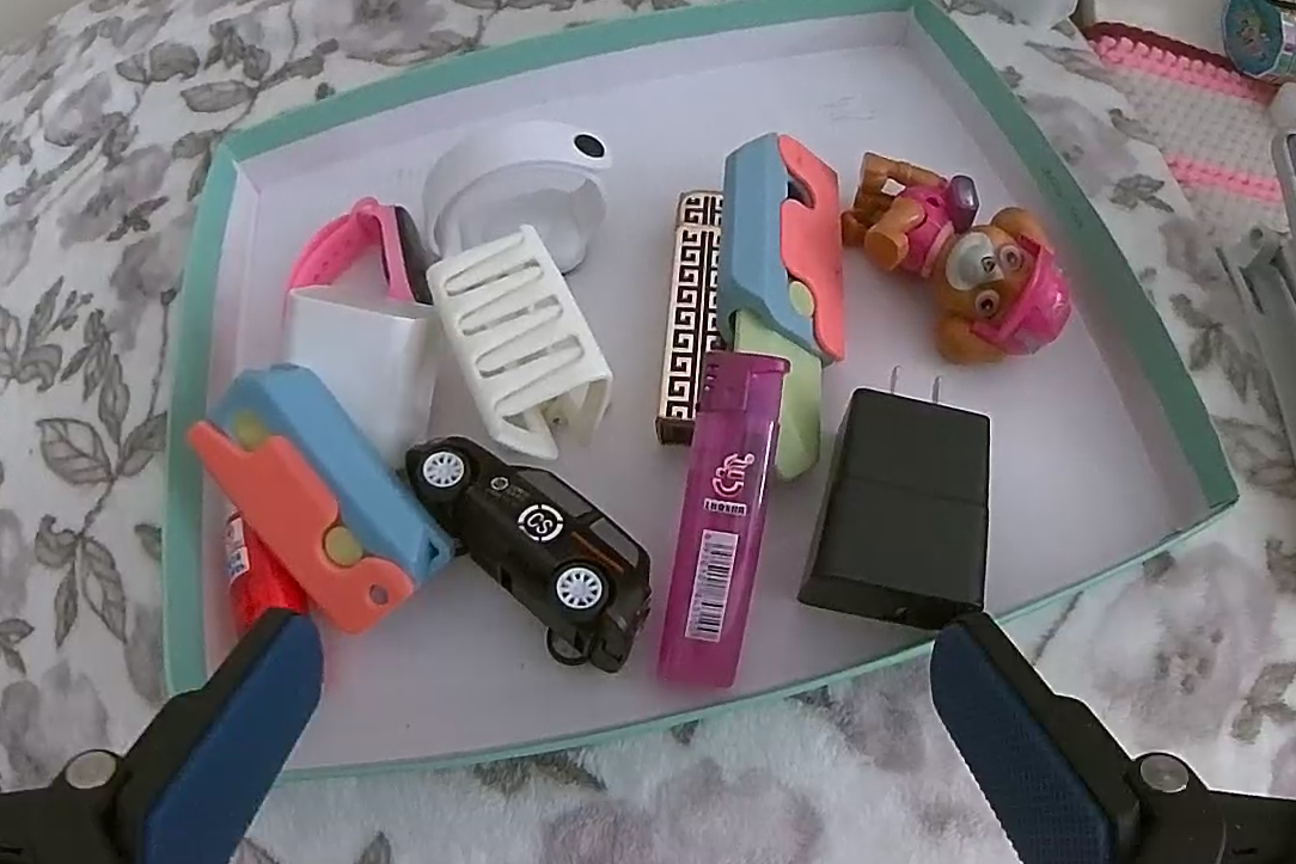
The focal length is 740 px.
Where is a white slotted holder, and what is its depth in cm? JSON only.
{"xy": [518, 334], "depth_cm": 17.0}
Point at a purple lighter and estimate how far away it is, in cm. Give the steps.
Location: (720, 513)
Edge pixels: (693, 688), (750, 352)
Span in pixels = sqrt((750 - 693)**2 + (688 - 352)**2) = 341 px
True span ~ 8.1 cm
Depth = focal length * true span / span in pixels = 740 * 8.1 / 341 = 17.6 cm
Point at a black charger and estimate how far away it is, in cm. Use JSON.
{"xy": [900, 501], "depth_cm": 16.1}
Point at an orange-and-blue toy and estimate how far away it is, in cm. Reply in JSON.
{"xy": [315, 489], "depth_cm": 16.7}
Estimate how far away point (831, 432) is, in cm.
20.0
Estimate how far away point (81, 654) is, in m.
0.194
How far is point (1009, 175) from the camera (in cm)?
23.2
